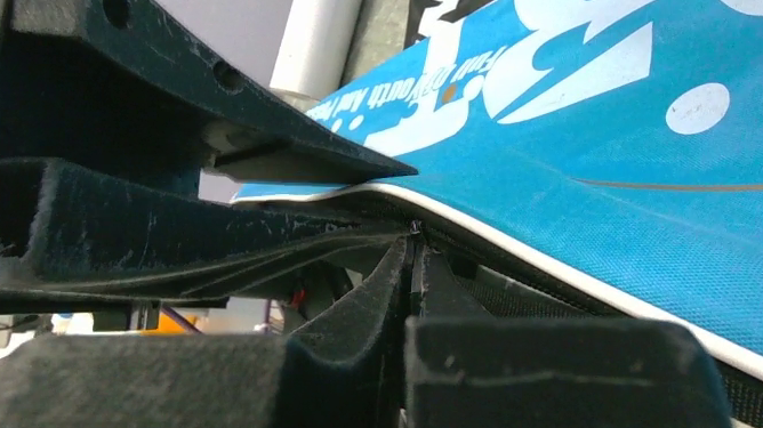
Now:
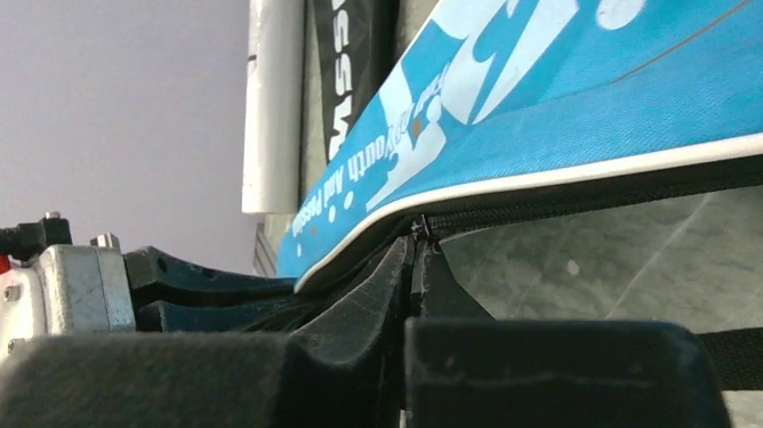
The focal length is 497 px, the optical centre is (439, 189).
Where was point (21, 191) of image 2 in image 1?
out of view
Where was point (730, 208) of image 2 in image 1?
out of view
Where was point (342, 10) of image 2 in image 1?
out of view
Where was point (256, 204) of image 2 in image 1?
[294, 79]
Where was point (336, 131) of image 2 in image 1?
[435, 2]
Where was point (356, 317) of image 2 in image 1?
on the gripper
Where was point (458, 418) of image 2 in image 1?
on the gripper
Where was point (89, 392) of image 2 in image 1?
on the gripper
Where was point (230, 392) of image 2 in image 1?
on the gripper
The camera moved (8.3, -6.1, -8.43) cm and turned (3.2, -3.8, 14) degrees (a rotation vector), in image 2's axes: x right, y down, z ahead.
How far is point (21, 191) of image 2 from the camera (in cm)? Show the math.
In image 1: out of view, so can't triangulate
Estimated depth ≈ 63.6 cm
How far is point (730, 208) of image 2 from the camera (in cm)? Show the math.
In image 1: out of view, so can't triangulate
Estimated depth ≈ 16.6 cm
